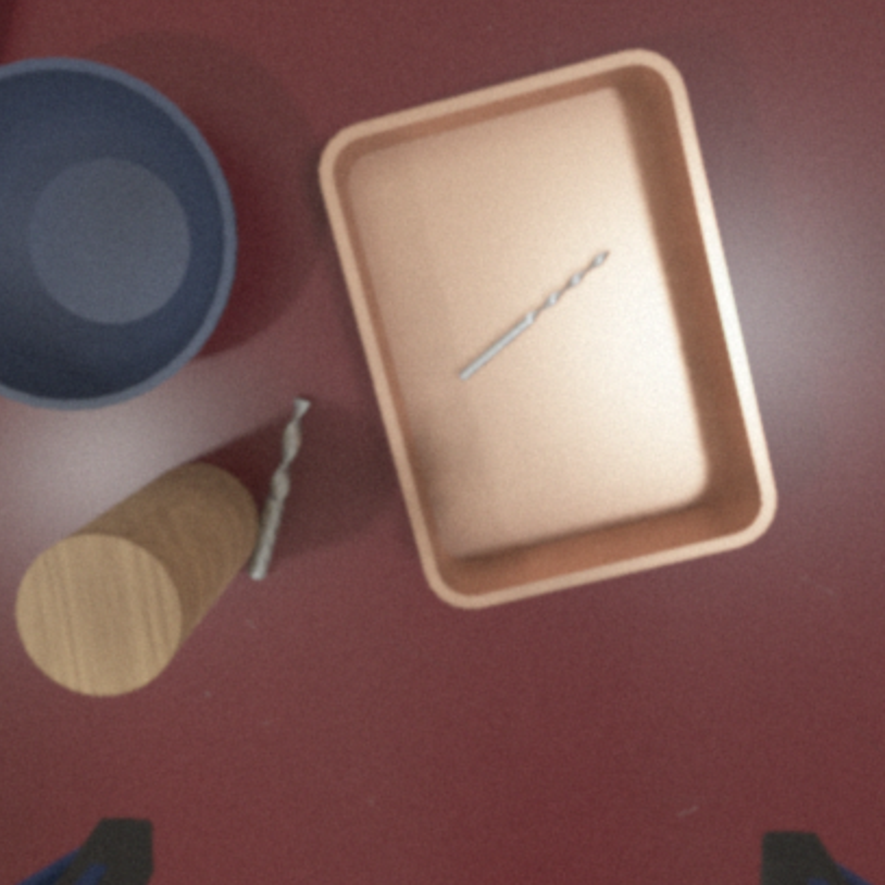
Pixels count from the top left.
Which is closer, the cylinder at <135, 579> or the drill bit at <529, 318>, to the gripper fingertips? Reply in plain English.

The cylinder is nearest.

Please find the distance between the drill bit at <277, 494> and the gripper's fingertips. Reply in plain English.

6.9 inches, roughly.

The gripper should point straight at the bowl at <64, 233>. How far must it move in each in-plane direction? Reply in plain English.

4.9 inches left and 3.6 inches up.

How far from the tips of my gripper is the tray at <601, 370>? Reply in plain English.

The gap is 6.9 inches.

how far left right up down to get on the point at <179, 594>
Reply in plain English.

Move 2.7 inches left and 0.1 inches up to align with the point at <179, 594>.

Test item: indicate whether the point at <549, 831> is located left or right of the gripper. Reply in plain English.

right

